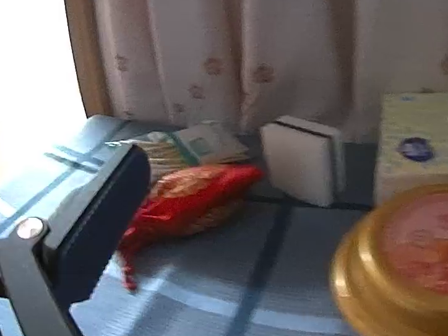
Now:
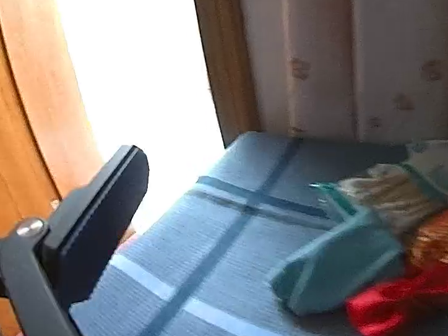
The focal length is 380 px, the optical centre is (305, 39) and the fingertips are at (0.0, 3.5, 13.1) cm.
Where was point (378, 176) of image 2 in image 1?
[151, 140]
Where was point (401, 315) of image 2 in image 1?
[132, 231]
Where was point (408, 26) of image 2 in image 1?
[190, 30]
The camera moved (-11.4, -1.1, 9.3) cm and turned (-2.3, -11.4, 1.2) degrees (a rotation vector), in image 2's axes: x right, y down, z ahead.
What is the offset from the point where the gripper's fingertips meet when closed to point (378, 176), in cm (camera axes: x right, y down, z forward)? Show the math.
Same point in image 1: (151, 140)
Lens distortion: too large to triangulate
Depth by eye ≈ 22.5 cm
Right of the camera ≈ 4.6 cm
Down from the camera ≈ 8.6 cm
From the fingertips = (right, down, depth) − fingertips = (4.6, 8.6, 22.5) − (0.0, 3.5, 13.1) = (4.6, 5.1, 9.4) cm
Between the fingers? no
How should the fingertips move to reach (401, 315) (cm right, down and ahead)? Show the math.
Same point in image 1: (132, 231)
Lens distortion: too large to triangulate
Depth by eye ≈ 14.2 cm
Right of the camera ≈ 4.6 cm
Down from the camera ≈ 13.2 cm
From the fingertips = (right, down, depth) − fingertips = (4.6, 13.2, 14.2) − (0.0, 3.5, 13.1) = (4.6, 9.7, 1.1) cm
Between the fingers? no
